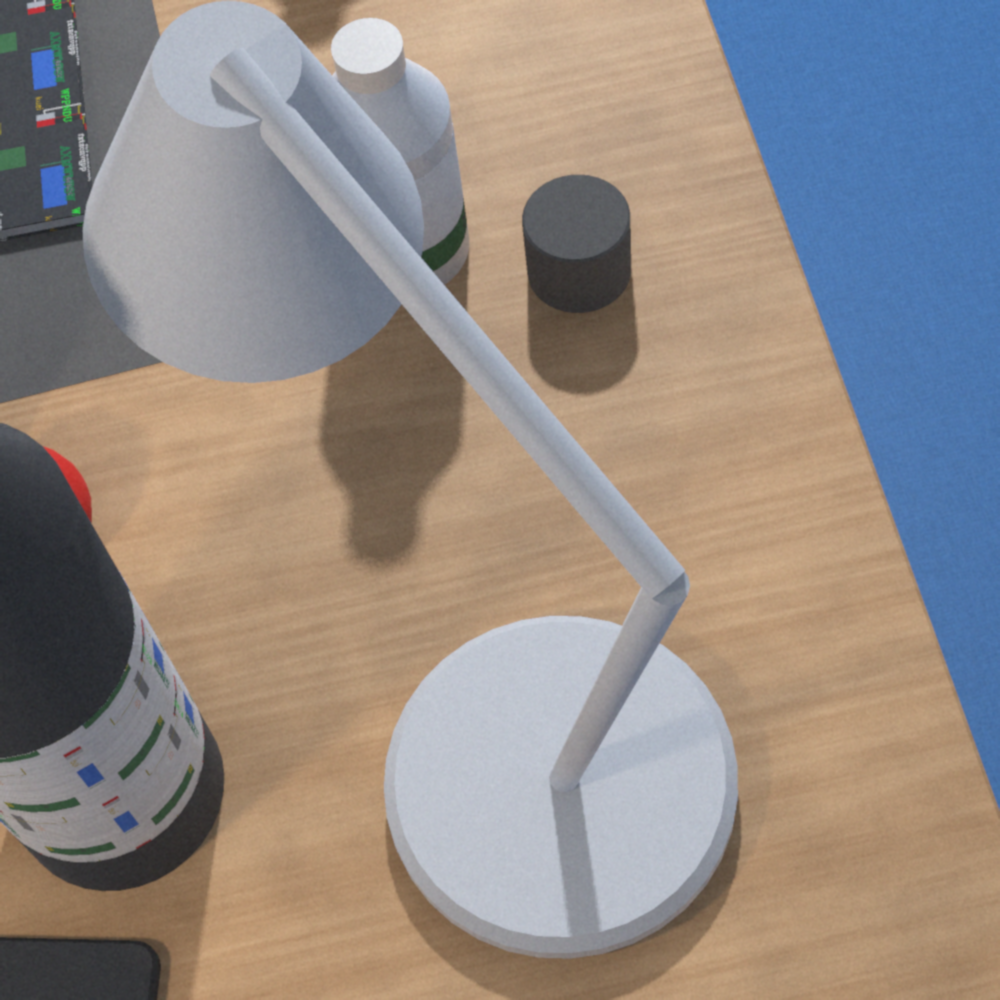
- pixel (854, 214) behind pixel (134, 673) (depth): 132.3 centimetres
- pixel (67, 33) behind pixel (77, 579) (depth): 38.9 centimetres
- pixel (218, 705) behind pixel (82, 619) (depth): 20.4 centimetres
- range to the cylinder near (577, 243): 85.3 centimetres
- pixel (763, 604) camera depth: 81.0 centimetres
